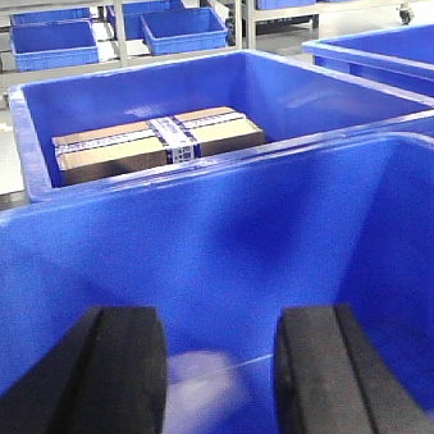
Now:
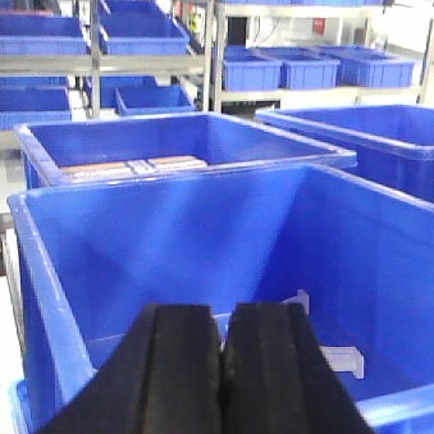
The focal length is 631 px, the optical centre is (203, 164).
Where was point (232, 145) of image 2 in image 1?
[278, 93]
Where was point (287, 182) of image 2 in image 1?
[368, 163]
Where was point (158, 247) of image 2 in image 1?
[189, 269]
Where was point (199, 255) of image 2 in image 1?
[247, 271]
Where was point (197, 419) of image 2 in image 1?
on the gripper
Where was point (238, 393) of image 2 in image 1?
on the gripper
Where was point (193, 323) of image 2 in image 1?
on the gripper
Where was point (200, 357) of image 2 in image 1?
on the gripper
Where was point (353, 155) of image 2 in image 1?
out of view
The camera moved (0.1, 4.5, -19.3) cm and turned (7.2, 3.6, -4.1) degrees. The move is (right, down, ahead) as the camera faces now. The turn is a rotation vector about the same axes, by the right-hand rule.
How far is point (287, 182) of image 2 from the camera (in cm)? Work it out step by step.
Same point in image 1: (368, 163)
Lens distortion: small
Corrected for the turn = (368, 163) rotated by (-7.2, -3.6, 4.1) degrees = (324, 252)
Shift in y = 252 - 182 = 70 px
Pixels from centre = 252 - 164 = 88 px
Depth = (focal length * move down - pixels from centre * move ahead) / shift = (631 * 4.5 - 88 * (-19.3)) / 70 = (2839.5 - (-1698.4)) / 70 = 4537.9 / 70 = 64.8 cm
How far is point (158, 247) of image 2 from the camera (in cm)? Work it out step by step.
Same point in image 1: (189, 269)
Lens distortion: small
Corrected for the turn = (189, 269) rotated by (-7.2, -3.6, 4.1) degrees = (138, 350)
Shift in y = 350 - 247 = 103 px
Pixels from centre = 350 - 164 = 186 px
Depth = (focal length * move down - pixels from centre * move ahead) / shift = (631 * 4.5 - 186 * (-19.3)) / 103 = (2839.5 - (-3589.8)) / 103 = 6429.3 / 103 = 62.4 cm
